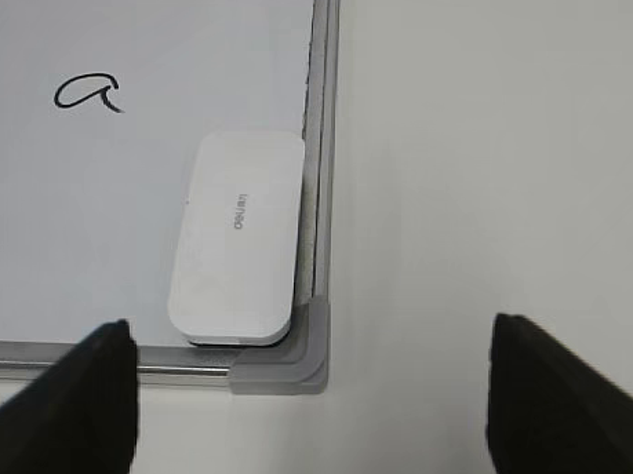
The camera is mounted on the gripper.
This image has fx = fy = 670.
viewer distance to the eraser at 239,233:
376 mm
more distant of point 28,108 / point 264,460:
point 28,108
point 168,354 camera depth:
360 mm
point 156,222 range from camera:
412 mm
